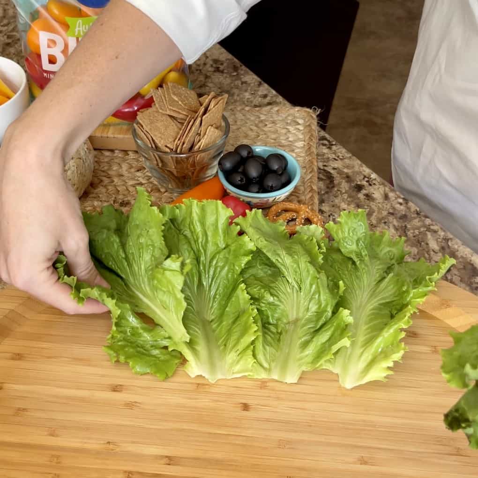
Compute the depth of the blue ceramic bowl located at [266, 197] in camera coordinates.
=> Approximately 90.3 cm
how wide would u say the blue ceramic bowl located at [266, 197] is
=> Approximately 7.7 cm
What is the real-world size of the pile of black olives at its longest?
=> Approximately 7.5 cm
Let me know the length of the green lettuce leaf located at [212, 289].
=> Approximately 16.3 cm
